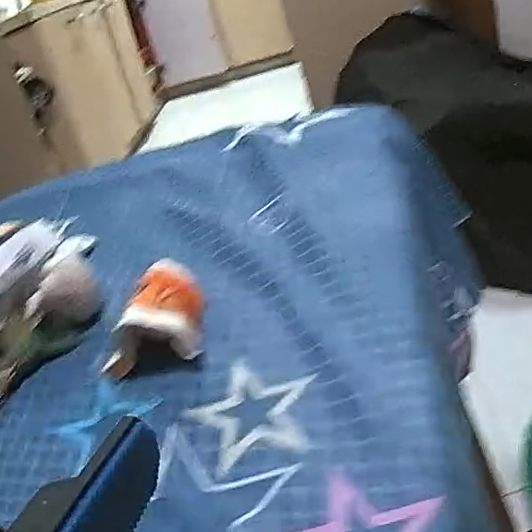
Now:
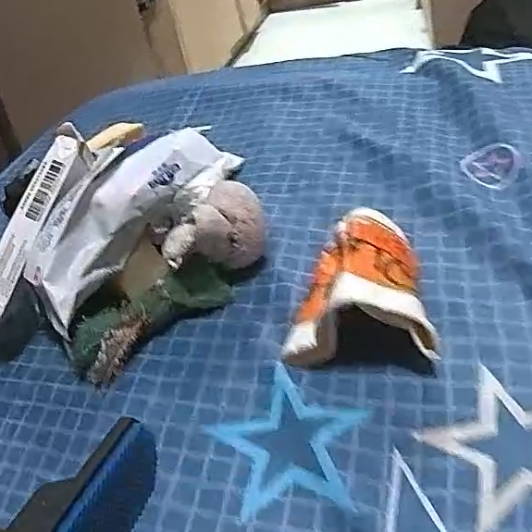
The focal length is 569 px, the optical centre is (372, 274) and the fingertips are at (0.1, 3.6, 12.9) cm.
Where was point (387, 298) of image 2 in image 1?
[156, 319]
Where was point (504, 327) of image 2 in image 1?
[259, 331]
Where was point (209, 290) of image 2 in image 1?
[63, 337]
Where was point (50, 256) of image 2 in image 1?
out of view
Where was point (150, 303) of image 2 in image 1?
[21, 352]
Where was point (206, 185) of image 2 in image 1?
[54, 261]
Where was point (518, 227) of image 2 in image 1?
[282, 257]
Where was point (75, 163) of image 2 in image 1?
out of view
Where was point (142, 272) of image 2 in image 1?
[15, 331]
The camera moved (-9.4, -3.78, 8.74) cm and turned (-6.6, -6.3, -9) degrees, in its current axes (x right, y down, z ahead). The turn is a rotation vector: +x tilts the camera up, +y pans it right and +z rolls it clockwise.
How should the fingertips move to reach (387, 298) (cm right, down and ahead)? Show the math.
Match in image 1: (156, 319)
Lens distortion: too large to triangulate
Estimated depth ≈ 23.8 cm
Right of the camera = (x - centre x) * depth / focal length = (387 - 372) * 23.8 / 569 = 0.6 cm
Down from the camera = (y - centre y) * depth / focal length = (298 - 274) * 23.8 / 569 = 1.0 cm
From the fingertips = (right, down, depth) - fingertips = (0.6, 1.0, 23.8) - (0.1, 3.6, 12.9) = (0.5, -2.6, 10.9) cm
Between the fingers? no
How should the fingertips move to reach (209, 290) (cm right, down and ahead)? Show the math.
Match in image 1: (63, 337)
Lens distortion: too large to triangulate
Estimated depth ≈ 29.5 cm
Right of the camera ≈ -8.7 cm
Down from the camera ≈ 0.8 cm
From the fingertips = (right, down, depth) - fingertips = (-8.7, 0.8, 29.5) - (0.1, 3.6, 12.9) = (-8.8, -2.8, 16.6) cm
Between the fingers? no
